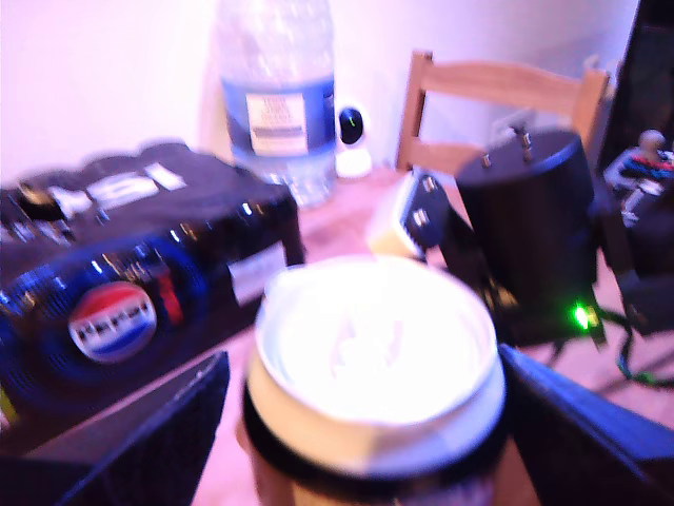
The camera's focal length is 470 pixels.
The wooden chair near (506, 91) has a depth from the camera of 29.5 inches.
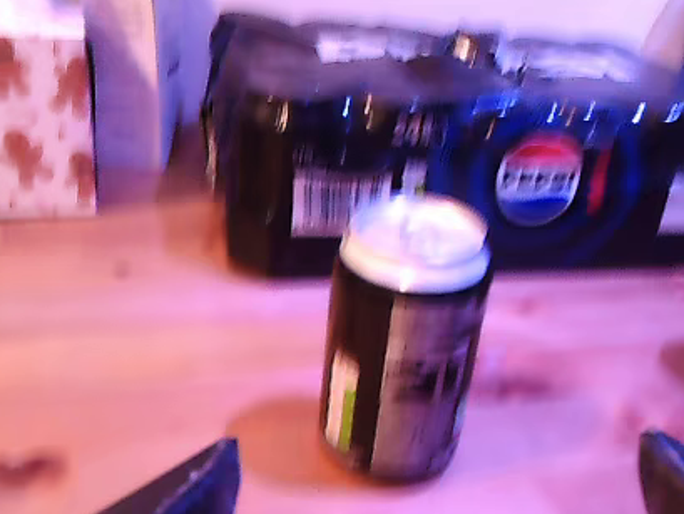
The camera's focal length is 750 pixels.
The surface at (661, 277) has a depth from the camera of 21.2 inches.
